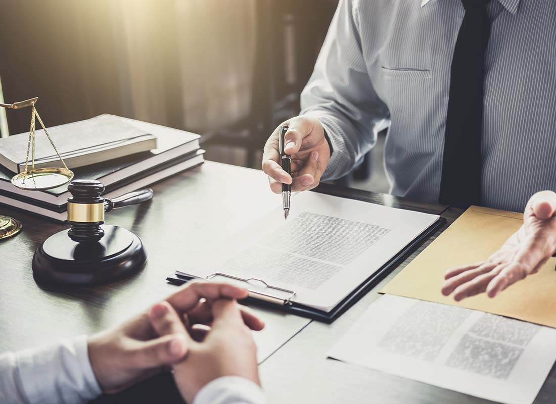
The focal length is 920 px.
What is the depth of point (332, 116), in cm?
169.6
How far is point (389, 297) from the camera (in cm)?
114.7
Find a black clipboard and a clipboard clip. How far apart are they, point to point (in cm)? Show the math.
Black clipboard: at (342, 304), depth ~ 113.3 cm
Clipboard clip: at (260, 293), depth ~ 115.4 cm
Offset across the image ~ 10.2 cm
Depth offset = 115.4 - 113.3 = 2.1 cm
Distance = sqrt(offset across the image**2 + depth offset**2) = sqrt(10.2**2 + 2.1**2) = 10.4 cm
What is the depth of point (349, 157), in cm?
168.5
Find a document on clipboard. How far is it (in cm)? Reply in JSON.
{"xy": [312, 250], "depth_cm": 126.1}
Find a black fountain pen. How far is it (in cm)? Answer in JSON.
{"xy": [287, 169], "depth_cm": 138.6}
